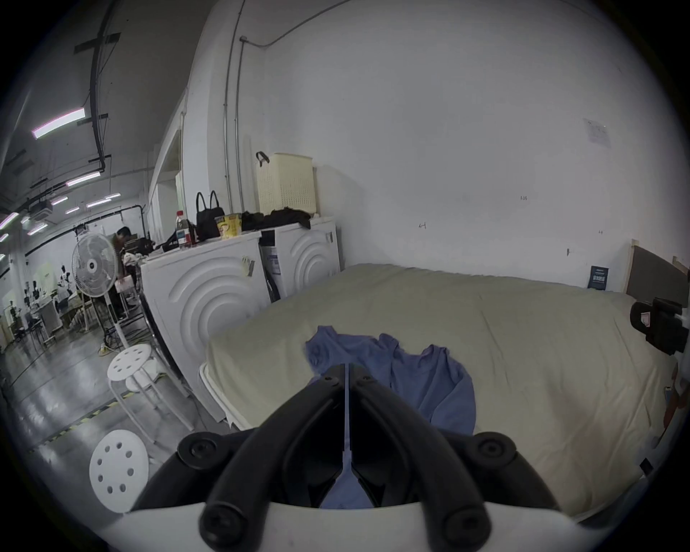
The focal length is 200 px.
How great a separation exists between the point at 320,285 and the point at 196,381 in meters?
0.78

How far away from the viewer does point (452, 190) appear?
1060 mm

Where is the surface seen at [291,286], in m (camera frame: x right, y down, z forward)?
(-0.304, 0.055, 1.122)

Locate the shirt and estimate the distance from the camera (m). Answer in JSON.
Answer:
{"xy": [430, 380], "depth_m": 0.411}

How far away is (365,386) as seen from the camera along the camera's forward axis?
0.08 meters

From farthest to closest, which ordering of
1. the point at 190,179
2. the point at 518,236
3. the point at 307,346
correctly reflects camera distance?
the point at 190,179 → the point at 518,236 → the point at 307,346

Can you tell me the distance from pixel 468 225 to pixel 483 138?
0.56m

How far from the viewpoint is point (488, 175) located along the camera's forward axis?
0.90 m

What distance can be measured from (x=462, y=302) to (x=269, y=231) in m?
0.97

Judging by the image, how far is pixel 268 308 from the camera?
2.838ft

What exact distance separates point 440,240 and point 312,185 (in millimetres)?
1025

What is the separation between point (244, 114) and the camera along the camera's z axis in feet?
4.68

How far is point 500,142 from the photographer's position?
30.86 inches

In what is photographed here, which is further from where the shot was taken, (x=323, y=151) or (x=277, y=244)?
(x=323, y=151)

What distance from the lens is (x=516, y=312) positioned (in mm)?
604

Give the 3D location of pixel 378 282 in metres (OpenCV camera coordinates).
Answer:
(0.172, 0.028, 1.057)

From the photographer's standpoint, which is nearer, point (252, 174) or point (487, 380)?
point (487, 380)

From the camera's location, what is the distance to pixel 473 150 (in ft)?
2.94
